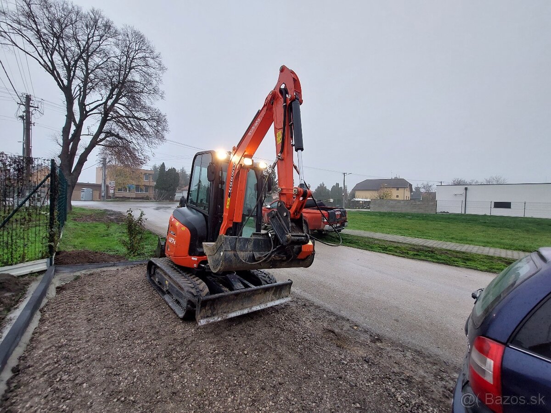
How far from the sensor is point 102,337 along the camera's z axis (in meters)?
3.19

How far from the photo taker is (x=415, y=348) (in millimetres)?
3271

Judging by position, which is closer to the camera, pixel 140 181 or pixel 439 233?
pixel 439 233

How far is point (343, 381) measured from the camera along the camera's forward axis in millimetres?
2590

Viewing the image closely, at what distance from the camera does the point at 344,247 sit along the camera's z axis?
10.0m

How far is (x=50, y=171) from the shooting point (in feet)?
18.3

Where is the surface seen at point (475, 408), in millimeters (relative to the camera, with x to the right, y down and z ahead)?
(1091, 1101, 1432)

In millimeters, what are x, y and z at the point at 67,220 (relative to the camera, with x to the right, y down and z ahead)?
(-11147, 751, 14078)

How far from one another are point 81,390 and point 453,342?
421 cm

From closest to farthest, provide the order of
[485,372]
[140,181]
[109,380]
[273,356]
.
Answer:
[485,372], [109,380], [273,356], [140,181]

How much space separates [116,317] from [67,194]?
16.1 meters

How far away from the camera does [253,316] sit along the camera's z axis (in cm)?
390

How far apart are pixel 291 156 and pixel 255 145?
2.66 ft

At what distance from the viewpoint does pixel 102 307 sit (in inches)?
158

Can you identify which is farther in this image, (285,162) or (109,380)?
(285,162)

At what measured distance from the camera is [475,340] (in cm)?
153

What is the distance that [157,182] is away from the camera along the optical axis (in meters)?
54.2

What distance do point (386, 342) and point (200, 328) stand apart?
2.43 m

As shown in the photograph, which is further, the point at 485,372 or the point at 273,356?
the point at 273,356

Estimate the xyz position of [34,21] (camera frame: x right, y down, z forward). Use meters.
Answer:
(-14.40, -11.03, 15.66)

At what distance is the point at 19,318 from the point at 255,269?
3.03 metres

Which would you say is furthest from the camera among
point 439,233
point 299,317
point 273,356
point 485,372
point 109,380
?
point 439,233

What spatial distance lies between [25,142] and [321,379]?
25.6 m
